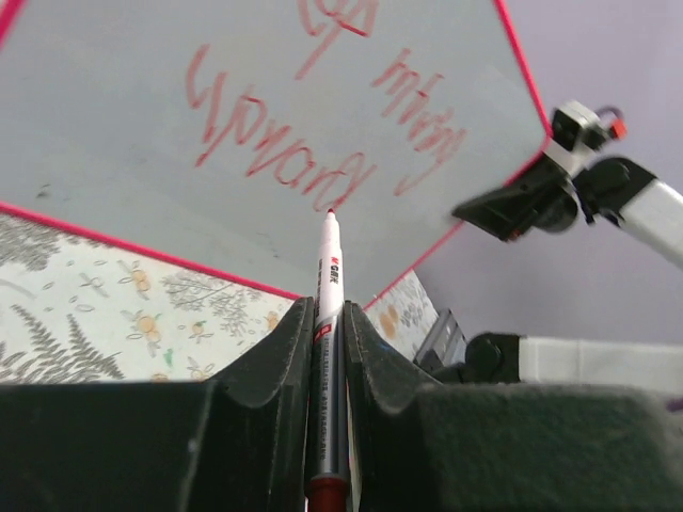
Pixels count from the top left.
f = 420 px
Relative to the camera, the spot at (80,345) sits at a depth of 24 centimeters.
The spot at (190,82) and the spot at (217,161) differ in depth, and the closer of them is the spot at (190,82).
The picture puts the spot at (170,90) at a depth of 23 centimeters.
The estimated distance from the spot at (574,120) to the spot at (170,90) is 40 centimeters.
From where the picture was taken, the spot at (574,120) is about 43 centimeters away.
Measured from the camera, the spot at (167,284) is 31 centimeters away.
The spot at (636,246) lies at roughly 71 centimeters from the camera.
Going straight from the spot at (217,161) to the spot at (167,284) covers 10 centimeters.
